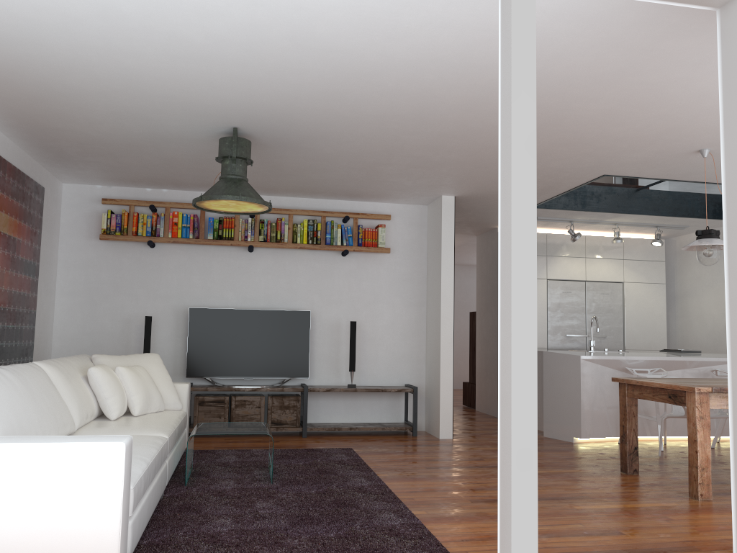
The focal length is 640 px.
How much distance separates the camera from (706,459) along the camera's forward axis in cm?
419

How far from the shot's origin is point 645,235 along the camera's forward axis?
892 cm

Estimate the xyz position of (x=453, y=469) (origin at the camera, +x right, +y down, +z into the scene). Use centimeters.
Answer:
(66, 151, 500)

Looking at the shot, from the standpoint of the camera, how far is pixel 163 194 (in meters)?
6.68

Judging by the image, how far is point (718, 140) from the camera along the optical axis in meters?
4.69

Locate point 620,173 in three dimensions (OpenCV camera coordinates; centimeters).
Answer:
(224, -91, 568)

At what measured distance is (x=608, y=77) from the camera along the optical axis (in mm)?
3608

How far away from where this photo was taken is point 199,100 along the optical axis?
4.10 m

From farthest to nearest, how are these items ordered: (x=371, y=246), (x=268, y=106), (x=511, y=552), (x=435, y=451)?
(x=371, y=246)
(x=435, y=451)
(x=268, y=106)
(x=511, y=552)

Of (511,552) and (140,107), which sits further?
(140,107)

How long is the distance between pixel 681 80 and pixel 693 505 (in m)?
2.60

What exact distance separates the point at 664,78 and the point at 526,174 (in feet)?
6.88

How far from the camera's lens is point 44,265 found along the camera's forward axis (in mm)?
6007

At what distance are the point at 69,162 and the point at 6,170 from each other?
762 millimetres

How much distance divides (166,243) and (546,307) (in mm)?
4863

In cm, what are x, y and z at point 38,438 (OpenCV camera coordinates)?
(-128, 63, 248)

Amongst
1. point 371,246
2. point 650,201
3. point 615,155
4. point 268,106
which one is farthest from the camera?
point 650,201

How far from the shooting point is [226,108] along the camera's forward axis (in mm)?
4232

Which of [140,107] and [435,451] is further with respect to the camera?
[435,451]

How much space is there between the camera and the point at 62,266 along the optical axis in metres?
6.43

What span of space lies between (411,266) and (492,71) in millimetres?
3715

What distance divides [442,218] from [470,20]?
3740 mm

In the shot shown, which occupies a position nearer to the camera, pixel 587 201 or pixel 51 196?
pixel 51 196
